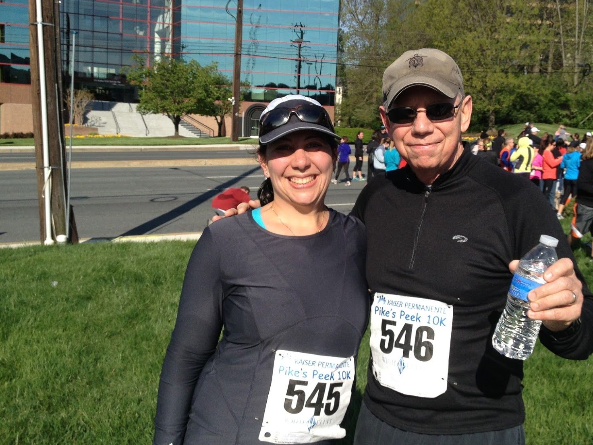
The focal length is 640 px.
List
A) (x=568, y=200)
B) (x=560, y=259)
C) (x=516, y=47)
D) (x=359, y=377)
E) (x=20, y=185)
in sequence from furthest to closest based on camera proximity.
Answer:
(x=516, y=47), (x=20, y=185), (x=568, y=200), (x=359, y=377), (x=560, y=259)

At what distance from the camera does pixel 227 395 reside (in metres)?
2.34

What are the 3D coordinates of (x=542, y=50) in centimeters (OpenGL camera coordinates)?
(1899, 1331, -4855)

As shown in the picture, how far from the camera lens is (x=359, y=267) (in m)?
2.48

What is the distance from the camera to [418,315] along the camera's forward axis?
238cm

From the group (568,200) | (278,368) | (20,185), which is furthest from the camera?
(20,185)

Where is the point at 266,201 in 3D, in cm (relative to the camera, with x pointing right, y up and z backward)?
(-13, 9, -273)

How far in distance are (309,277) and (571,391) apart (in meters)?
3.22

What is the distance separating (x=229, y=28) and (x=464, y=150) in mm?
66040

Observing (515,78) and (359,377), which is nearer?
(359,377)

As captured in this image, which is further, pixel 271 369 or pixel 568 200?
pixel 568 200

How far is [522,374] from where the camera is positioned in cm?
237

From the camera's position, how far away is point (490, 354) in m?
2.32

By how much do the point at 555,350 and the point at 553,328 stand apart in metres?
0.15

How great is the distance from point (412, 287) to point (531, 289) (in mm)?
562

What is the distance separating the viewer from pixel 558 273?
1.87 metres

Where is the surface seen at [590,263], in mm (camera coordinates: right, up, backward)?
(3800, -535, -8127)

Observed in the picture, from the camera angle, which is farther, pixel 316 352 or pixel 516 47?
pixel 516 47

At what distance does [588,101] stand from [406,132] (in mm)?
51080

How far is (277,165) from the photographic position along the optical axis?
2.48 m

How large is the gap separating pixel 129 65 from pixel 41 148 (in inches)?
2389

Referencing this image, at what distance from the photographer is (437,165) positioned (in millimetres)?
2461

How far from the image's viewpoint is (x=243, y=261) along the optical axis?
7.64ft
